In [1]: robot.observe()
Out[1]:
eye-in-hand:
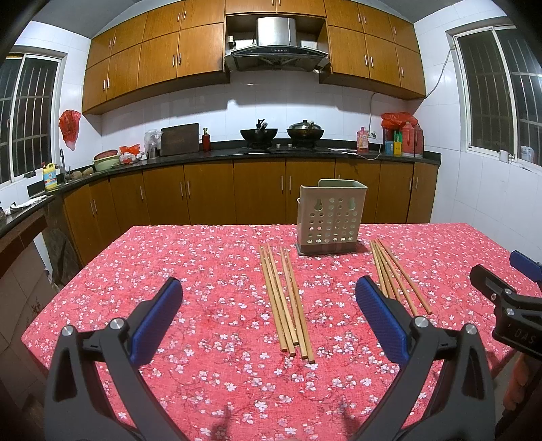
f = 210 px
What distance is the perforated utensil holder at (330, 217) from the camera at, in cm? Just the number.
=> 38.8
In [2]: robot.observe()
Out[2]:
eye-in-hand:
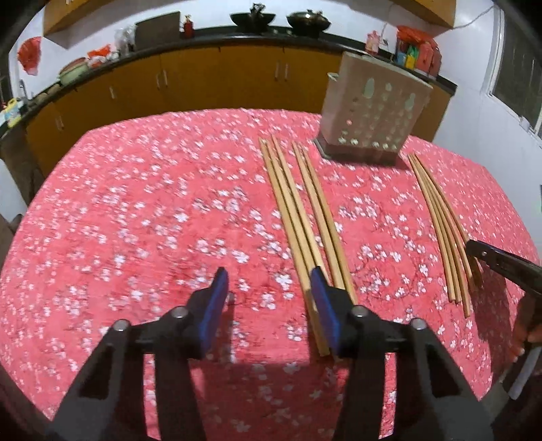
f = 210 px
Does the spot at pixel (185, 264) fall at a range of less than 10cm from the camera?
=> No
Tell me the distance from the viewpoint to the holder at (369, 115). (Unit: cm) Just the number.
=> 20.8
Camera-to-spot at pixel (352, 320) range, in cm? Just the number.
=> 7.4
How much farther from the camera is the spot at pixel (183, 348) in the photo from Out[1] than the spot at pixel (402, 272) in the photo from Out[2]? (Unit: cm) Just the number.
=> 4.2
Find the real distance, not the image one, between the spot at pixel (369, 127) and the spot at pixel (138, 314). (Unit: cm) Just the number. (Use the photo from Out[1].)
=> 237.1
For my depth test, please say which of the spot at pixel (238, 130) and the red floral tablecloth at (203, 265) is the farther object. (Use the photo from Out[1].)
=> spot at pixel (238, 130)
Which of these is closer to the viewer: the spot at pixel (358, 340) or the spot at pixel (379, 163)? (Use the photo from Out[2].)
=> spot at pixel (358, 340)
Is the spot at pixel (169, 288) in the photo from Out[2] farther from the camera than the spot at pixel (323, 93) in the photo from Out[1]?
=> No
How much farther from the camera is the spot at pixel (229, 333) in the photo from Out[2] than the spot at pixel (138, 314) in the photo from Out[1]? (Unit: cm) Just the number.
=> 5.4
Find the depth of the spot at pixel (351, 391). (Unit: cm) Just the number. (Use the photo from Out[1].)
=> 15.0
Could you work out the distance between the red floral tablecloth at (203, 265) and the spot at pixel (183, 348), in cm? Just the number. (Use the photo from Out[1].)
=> 19.6
